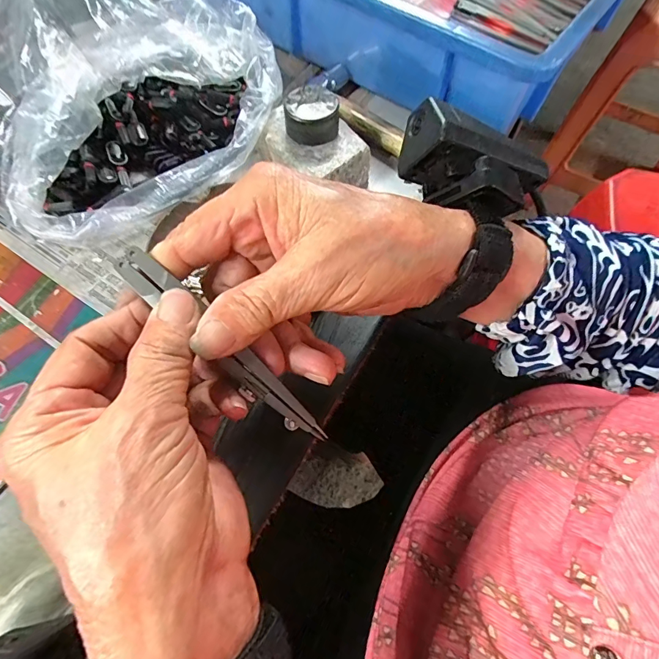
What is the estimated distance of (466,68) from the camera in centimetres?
28.8

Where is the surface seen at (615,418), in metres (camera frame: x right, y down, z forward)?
(0.158, 0.049, 0.226)

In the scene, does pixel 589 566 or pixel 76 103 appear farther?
pixel 76 103

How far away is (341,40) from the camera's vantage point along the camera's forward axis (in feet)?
1.12

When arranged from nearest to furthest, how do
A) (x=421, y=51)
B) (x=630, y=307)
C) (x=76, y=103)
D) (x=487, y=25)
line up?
1. (x=630, y=307)
2. (x=76, y=103)
3. (x=421, y=51)
4. (x=487, y=25)

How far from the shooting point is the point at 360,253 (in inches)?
6.08

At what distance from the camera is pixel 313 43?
0.36 meters

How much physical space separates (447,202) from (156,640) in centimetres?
19.0

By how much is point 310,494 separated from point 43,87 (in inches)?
29.27

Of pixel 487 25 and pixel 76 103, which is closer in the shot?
pixel 76 103

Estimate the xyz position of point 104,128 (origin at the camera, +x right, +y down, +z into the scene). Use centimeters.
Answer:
(-17.0, -15.2, 31.1)

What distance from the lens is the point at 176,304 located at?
6.22 inches

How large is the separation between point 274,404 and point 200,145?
0.23m

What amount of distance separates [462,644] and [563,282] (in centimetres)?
19.0

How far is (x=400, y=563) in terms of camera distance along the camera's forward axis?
0.27 metres

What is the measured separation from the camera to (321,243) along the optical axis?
0.503 feet

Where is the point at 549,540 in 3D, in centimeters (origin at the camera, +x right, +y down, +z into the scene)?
(10.9, 10.5, 20.4)

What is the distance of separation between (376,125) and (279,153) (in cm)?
8.9

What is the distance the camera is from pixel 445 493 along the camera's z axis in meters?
0.28

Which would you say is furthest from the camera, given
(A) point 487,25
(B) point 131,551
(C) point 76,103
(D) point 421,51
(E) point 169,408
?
(A) point 487,25

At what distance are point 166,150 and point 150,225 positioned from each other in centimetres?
6.5

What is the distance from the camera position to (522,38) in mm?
382
